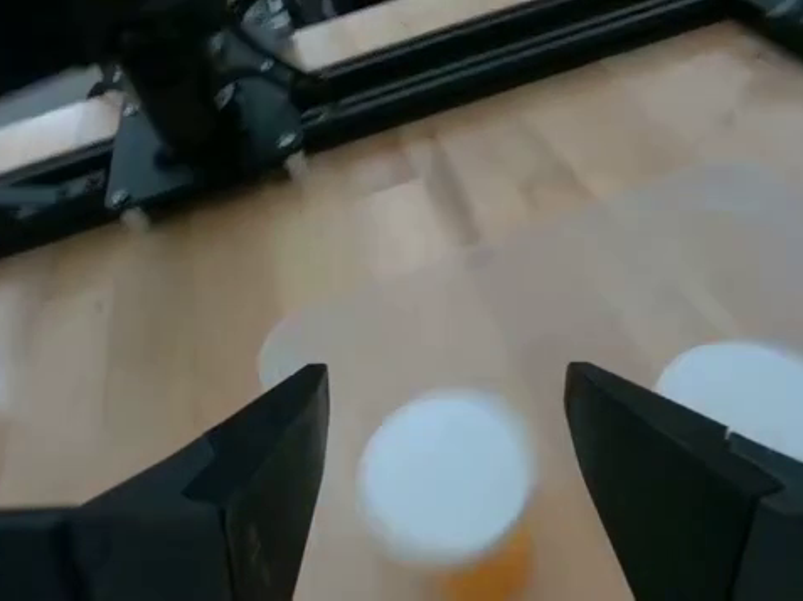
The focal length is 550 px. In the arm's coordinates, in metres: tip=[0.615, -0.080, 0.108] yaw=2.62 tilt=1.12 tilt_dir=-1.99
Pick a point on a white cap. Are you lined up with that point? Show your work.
White cap: pixel (443, 470)
Where the gripper would land if it went straight down: (475, 456)
Gap right in the image: about -0.008 m
Gap up in the image: about -0.002 m
Image right, in the arm's axes = (cos(yaw), sin(yaw)) = (cos(2.62), sin(2.62)) = (-0.867, 0.498)
Image up, in the arm's axes = (-sin(yaw), cos(yaw)) = (-0.498, -0.867)
Move = gap right * image right + gap up * image up = -0.008 * (-0.867, 0.498) + (-0.002) * (-0.498, -0.867) = (0.008, -0.002) m
New position = tip + move = (0.615, -0.080) + (0.008, -0.002) = (0.623, -0.082) m
Length of the move = sqrt(0.008^2 + (-0.002)^2) = 0.008 m
Lined up (within 0.02 m)? 0.008 < 0.02, so yes
